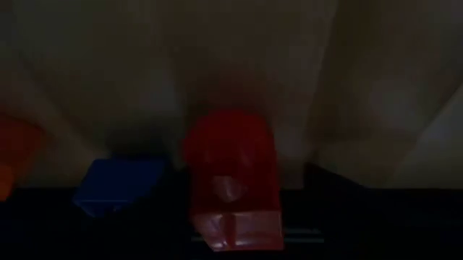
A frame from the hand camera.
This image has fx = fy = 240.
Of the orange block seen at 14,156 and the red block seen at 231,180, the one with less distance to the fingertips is the red block.
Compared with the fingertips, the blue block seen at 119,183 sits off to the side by 5 cm left.
